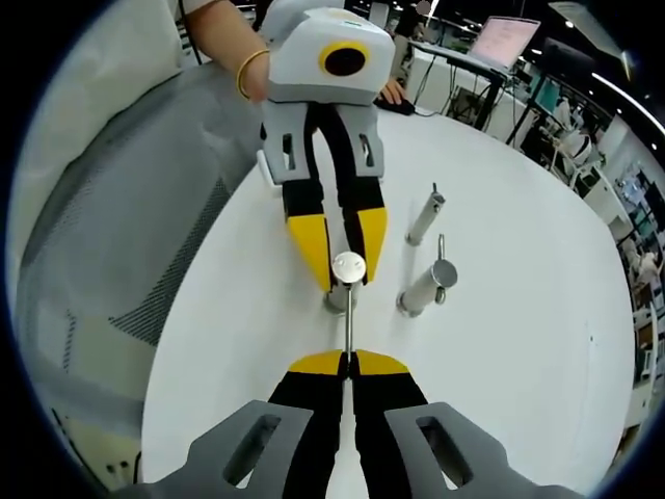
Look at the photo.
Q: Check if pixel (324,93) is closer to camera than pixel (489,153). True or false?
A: true
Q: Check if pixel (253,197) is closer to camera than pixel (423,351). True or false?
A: false
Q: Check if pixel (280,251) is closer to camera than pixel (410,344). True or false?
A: false
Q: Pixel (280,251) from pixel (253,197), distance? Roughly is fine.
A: About 81 mm.
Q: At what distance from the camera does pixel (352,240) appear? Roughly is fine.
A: It's roughly 143 mm from the lens.
